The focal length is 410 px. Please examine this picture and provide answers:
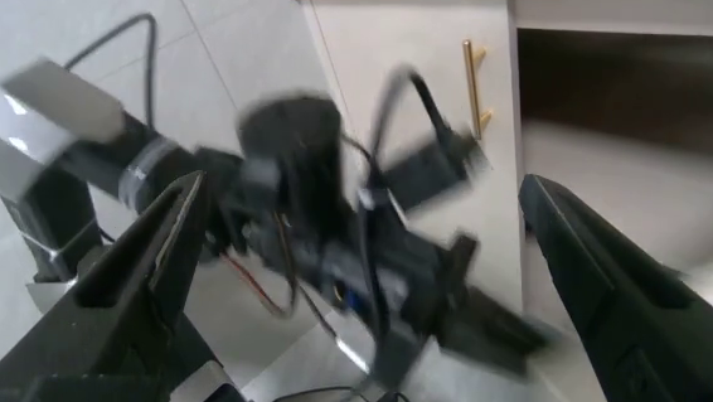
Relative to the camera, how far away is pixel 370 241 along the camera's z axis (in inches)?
9.63

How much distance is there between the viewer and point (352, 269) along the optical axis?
0.832ft

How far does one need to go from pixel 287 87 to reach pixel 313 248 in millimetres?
752

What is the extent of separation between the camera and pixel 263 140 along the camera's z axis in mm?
226

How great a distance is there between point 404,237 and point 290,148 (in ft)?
0.287

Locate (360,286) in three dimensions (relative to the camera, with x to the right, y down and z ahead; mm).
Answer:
(2, 52, 251)

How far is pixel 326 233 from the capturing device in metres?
0.261

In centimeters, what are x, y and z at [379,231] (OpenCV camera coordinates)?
(1.4, 1.8, 24.7)

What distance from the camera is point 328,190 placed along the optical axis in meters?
0.245

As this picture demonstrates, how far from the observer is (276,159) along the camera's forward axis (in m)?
0.220

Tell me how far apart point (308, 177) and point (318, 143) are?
20 mm

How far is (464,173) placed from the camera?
0.704 feet

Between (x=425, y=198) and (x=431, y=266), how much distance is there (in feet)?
0.139

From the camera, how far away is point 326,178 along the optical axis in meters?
0.240

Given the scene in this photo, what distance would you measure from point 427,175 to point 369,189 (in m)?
0.033

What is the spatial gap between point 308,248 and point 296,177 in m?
0.061

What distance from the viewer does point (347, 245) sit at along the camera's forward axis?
0.859 ft

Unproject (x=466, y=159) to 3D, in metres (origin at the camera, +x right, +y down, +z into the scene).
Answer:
(0.057, -0.022, 0.215)
